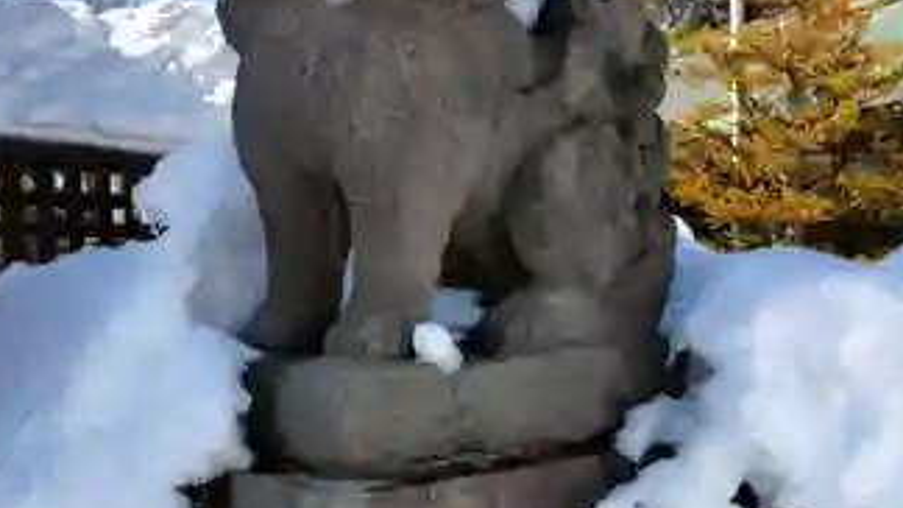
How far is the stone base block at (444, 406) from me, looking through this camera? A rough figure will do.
about 2.8 metres

